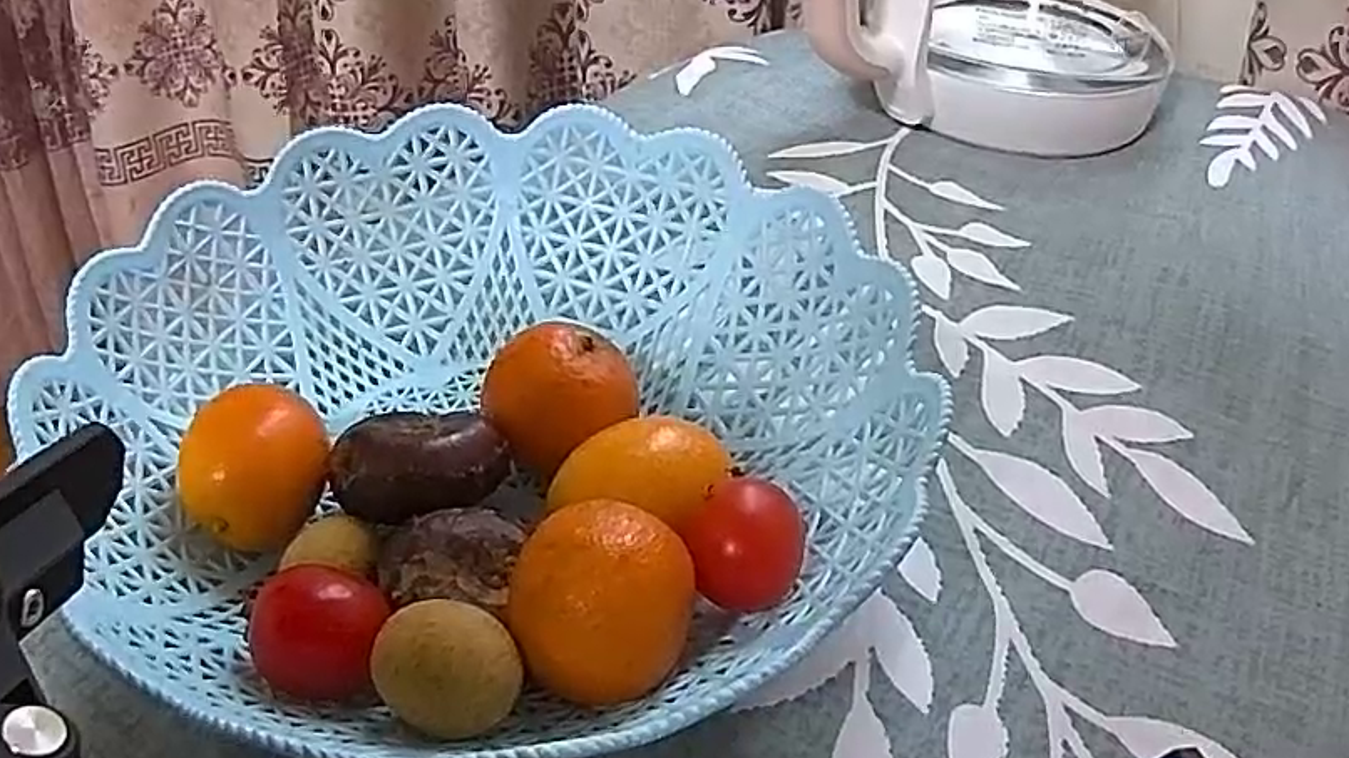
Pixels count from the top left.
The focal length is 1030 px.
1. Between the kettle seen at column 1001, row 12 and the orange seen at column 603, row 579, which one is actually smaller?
orange
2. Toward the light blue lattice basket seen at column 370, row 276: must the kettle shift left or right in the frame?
left
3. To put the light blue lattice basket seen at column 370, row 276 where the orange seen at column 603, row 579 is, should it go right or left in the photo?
right
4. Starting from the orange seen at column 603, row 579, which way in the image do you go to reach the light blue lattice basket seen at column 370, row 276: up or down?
up
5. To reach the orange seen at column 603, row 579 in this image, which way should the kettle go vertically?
down
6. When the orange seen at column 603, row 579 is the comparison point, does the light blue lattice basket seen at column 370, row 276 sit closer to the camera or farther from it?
farther
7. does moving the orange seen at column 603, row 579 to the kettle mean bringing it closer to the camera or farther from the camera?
farther
